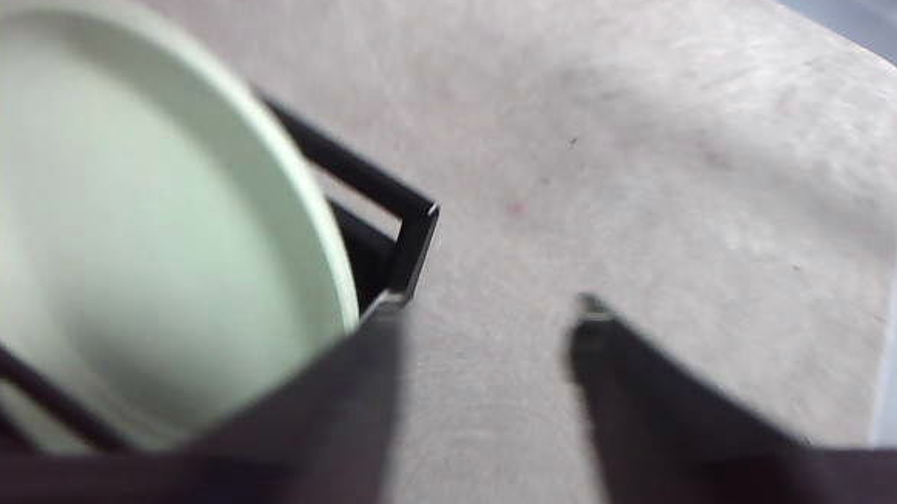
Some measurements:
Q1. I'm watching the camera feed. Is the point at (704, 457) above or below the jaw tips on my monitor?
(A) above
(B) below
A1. B

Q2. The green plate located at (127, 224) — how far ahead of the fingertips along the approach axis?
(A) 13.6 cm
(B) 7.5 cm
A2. A

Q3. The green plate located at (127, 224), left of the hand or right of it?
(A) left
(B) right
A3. A

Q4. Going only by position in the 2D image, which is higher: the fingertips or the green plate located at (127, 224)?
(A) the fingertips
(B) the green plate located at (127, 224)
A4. B

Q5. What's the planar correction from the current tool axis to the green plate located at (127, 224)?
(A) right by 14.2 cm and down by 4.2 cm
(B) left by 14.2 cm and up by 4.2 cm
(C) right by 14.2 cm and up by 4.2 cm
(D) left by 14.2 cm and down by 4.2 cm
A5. D

